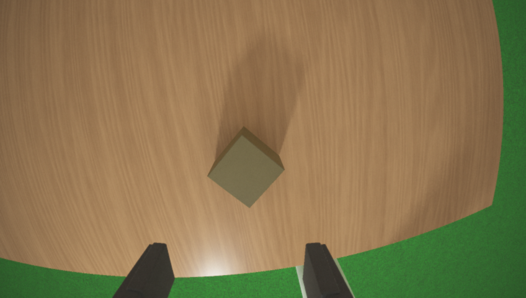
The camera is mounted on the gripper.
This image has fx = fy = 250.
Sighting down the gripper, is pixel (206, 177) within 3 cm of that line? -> No
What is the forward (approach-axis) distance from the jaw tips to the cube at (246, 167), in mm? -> Roughly 136 mm ahead of the tips.
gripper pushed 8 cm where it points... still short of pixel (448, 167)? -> Yes
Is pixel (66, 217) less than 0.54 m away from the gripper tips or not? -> Yes
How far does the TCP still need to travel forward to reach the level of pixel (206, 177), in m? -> Around 0.188 m forward.
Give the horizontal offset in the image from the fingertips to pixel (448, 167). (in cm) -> Just about 29.8 cm to the right.
